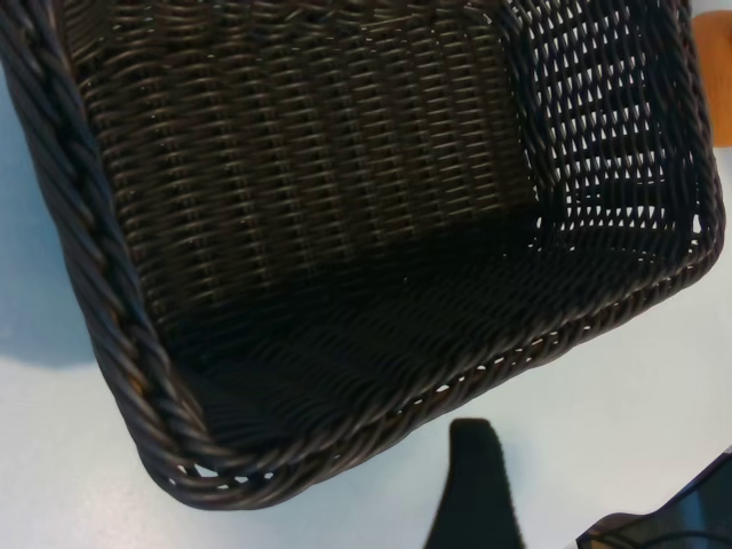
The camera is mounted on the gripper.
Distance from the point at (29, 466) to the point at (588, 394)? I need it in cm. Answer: approx 30.0cm
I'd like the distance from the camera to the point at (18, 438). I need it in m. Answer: The point at (18, 438) sits about 0.207m away.
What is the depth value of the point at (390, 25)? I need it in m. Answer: Depth: 0.267m.
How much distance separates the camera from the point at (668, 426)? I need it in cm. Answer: 42.4cm.
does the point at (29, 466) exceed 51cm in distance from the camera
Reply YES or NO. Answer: NO
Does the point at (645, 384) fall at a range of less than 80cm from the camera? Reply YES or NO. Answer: YES
